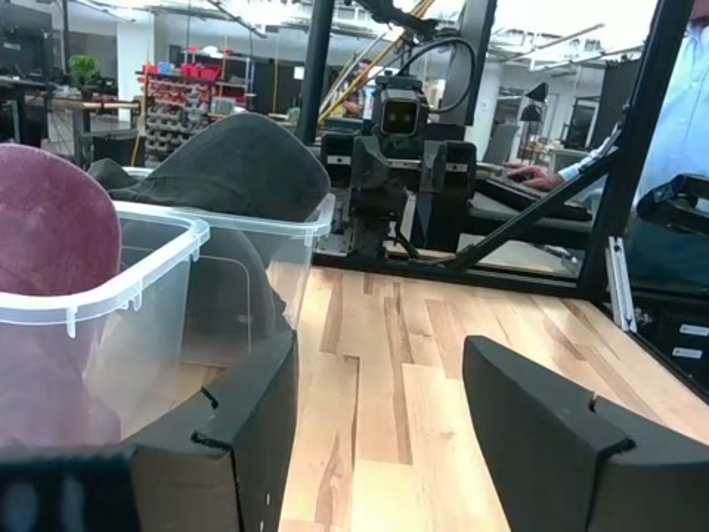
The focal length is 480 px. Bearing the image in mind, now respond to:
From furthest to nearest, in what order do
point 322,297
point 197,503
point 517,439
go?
1. point 322,297
2. point 517,439
3. point 197,503

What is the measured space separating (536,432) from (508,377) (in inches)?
0.43

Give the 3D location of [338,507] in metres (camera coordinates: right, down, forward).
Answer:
(-0.010, 0.158, 0.310)

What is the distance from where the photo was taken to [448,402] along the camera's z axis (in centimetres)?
43.7

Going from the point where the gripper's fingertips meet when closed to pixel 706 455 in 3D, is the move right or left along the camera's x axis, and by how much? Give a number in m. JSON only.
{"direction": "right", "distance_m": 0.036}

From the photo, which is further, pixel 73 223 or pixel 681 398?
pixel 681 398

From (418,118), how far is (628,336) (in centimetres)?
39.0

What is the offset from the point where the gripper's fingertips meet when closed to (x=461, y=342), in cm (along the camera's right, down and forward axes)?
(11.7, 6.8, 44.9)

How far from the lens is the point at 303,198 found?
0.484 meters

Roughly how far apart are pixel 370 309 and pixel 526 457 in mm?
540

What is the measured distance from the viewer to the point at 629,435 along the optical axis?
0.210 feet

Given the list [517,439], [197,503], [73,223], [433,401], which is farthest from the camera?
[433,401]

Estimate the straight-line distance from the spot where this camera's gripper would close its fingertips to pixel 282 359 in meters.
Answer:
0.031

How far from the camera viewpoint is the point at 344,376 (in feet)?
1.515

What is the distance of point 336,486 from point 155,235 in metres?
0.227

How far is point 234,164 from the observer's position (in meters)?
0.465

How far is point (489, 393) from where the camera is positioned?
9.2 cm

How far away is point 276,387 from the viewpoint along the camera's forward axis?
0.259ft

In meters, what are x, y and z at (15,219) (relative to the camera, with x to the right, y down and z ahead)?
(-0.192, -0.026, 0.264)

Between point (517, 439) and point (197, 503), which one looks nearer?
point (197, 503)

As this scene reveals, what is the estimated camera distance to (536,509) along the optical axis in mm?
76

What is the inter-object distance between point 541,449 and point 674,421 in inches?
18.60

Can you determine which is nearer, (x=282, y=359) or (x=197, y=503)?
(x=197, y=503)

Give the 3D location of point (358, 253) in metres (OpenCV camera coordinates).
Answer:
(0.005, -0.020, 0.762)

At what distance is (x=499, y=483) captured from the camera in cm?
8.8

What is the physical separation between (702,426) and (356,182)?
43.1 cm

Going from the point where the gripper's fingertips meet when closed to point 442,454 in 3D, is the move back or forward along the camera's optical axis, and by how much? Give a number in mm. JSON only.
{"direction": "forward", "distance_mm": 261}
